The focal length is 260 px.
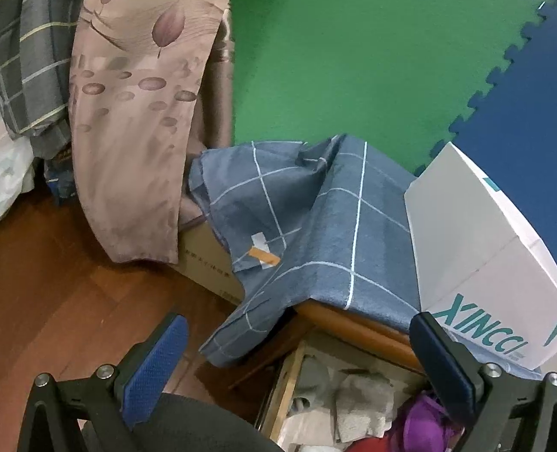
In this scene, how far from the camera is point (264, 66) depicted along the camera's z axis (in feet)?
1.764

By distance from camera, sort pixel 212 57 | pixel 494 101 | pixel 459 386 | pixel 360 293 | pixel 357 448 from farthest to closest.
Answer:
pixel 212 57 > pixel 494 101 > pixel 357 448 > pixel 360 293 > pixel 459 386

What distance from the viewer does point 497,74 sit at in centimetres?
33.0

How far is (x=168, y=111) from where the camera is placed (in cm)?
44.5

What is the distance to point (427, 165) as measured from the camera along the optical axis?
1.710ft

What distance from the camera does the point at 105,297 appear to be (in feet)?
1.800

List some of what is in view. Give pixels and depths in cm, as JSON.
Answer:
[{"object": "blue checked cloth", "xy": [327, 221], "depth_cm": 25.1}]

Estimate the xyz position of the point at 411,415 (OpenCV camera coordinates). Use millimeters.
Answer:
(202, 295, 294)

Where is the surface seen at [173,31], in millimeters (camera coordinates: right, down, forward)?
(-201, -357, 361)

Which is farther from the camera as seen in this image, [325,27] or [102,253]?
[102,253]

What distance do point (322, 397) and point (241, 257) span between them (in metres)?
0.308

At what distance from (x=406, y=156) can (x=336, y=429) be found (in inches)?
21.89

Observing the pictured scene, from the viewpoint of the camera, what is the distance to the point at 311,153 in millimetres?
506

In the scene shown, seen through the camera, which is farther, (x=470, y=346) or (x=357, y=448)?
(x=357, y=448)

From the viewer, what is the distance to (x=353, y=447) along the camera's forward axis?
26.9cm

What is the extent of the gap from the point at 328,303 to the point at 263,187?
322 mm

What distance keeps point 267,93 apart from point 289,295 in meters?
0.528

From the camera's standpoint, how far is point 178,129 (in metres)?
0.469
